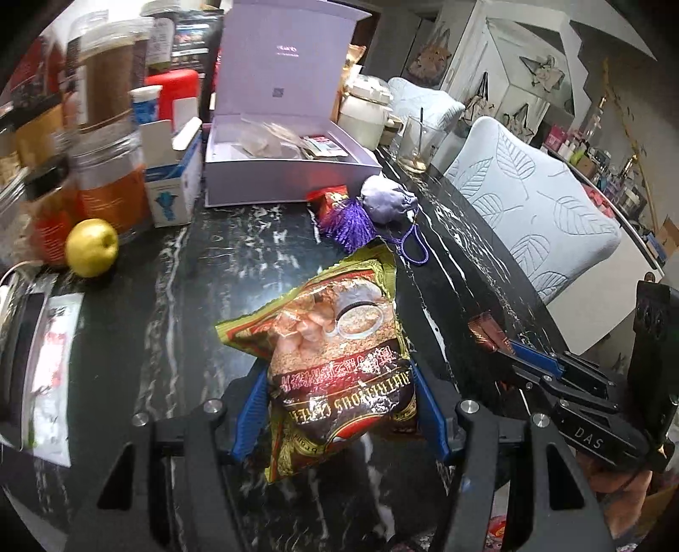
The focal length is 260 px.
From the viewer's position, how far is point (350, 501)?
126mm

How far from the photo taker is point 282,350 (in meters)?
0.091

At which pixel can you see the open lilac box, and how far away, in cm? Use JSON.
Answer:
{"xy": [288, 169], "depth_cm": 27.4}

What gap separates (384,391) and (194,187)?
290 millimetres

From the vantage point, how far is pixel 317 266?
251 mm

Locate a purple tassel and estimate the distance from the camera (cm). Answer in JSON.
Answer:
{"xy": [348, 221], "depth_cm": 27.3}

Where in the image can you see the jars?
(110, 161)

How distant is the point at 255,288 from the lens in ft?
0.709

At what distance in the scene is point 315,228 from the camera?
11.36 inches

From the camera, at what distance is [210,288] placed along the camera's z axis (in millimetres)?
203

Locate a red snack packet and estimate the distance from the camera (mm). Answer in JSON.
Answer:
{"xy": [331, 197], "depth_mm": 282}

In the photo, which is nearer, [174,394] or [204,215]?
[174,394]

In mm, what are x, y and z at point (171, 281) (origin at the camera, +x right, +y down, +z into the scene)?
(-146, -6, 195)

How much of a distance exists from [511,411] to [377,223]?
271mm

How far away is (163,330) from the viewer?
167mm

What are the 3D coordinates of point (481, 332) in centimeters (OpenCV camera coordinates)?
(10.7, 3.3, 17.2)

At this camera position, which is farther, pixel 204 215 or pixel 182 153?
pixel 204 215

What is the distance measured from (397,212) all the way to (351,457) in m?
0.277

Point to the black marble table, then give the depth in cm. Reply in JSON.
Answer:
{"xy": [127, 339], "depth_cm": 15.0}

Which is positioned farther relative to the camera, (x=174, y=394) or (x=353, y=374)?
(x=174, y=394)

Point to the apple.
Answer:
[91,249]

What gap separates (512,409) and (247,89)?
583mm

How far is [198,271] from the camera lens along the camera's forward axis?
0.210 meters
